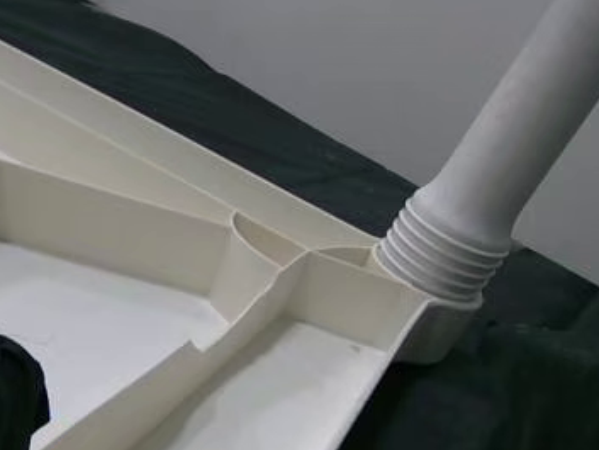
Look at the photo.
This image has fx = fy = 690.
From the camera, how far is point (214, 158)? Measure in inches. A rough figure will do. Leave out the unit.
14
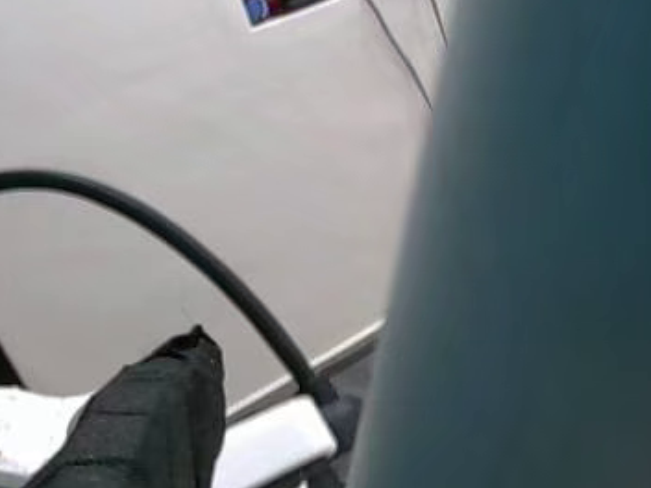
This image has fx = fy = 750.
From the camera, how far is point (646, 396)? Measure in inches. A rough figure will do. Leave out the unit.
2
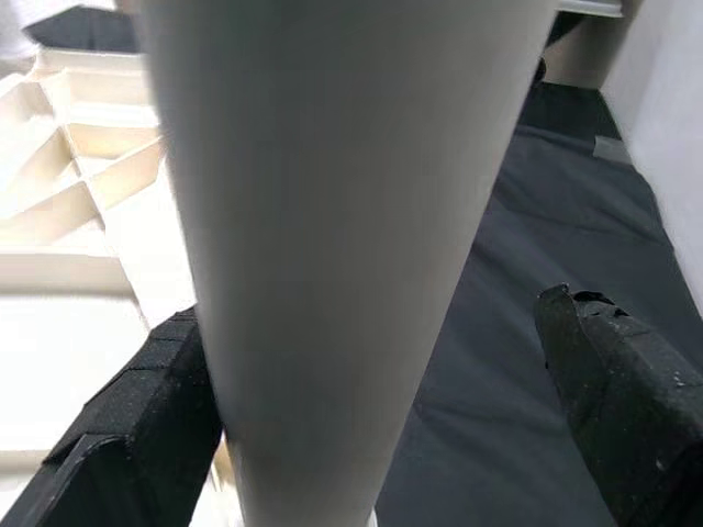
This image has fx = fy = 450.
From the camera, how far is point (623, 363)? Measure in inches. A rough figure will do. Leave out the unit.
3
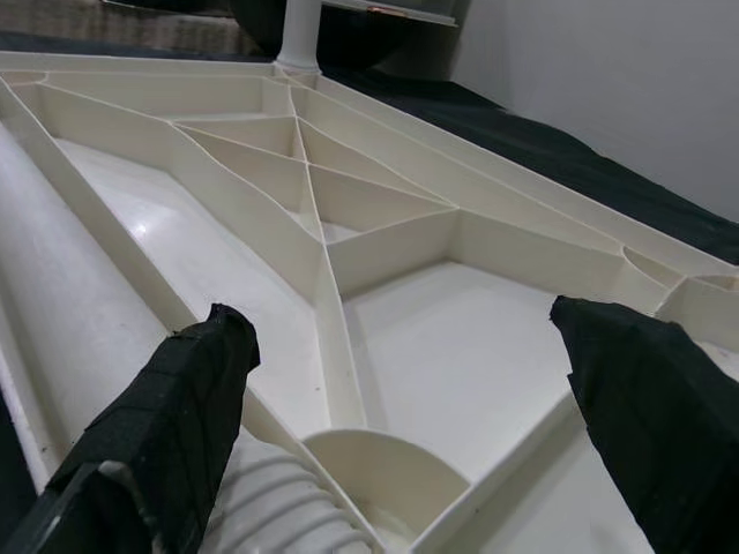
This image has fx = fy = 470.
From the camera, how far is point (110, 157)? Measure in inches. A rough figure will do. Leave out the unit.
12
